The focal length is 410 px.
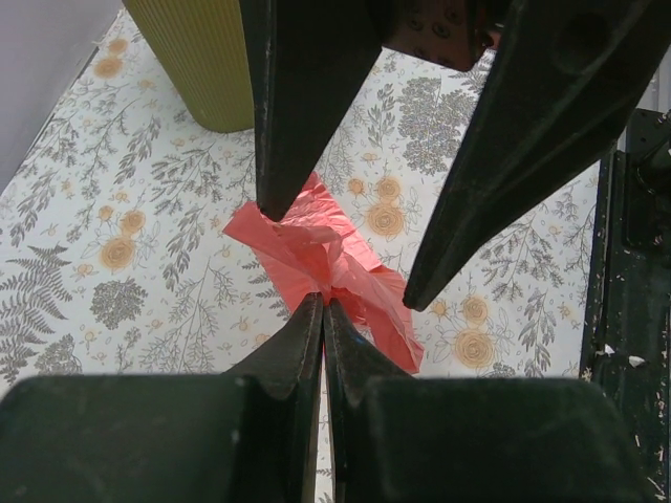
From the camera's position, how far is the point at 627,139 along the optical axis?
1.684 feet

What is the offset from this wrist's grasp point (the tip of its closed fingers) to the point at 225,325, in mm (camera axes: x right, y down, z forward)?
(-108, 58, 294)

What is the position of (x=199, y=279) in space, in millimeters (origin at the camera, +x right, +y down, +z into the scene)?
(-144, 27, 463)

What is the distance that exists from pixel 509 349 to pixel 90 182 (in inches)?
20.83

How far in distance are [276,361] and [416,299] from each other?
0.050 m

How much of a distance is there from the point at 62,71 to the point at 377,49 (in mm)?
602

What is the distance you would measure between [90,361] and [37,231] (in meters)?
0.181

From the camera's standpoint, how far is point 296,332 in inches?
4.09

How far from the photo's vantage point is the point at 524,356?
1.393 ft

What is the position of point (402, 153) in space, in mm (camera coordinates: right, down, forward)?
(94, -128, 517)

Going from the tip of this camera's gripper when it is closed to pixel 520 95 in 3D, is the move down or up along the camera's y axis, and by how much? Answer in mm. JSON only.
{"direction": "up", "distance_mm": 49}

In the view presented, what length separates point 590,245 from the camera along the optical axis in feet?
1.533

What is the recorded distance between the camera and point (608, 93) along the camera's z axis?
9.9 cm

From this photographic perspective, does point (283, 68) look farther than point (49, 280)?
No

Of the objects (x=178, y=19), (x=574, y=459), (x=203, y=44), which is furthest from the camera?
(x=203, y=44)

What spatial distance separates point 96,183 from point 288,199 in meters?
0.456

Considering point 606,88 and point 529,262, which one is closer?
point 606,88

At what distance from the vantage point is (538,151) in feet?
0.330

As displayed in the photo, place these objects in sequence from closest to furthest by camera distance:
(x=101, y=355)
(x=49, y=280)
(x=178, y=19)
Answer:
1. (x=178, y=19)
2. (x=101, y=355)
3. (x=49, y=280)

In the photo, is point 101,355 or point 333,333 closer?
point 333,333

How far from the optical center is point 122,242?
0.481 metres

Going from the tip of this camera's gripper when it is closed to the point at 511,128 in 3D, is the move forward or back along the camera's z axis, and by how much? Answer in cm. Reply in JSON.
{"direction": "back", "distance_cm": 6.6}

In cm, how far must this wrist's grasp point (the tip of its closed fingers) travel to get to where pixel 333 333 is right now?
4.6

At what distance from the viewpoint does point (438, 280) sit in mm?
114

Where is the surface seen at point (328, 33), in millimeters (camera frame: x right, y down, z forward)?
(0, -70, 128)

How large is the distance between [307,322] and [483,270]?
0.391 meters

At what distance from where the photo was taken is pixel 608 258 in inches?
18.21
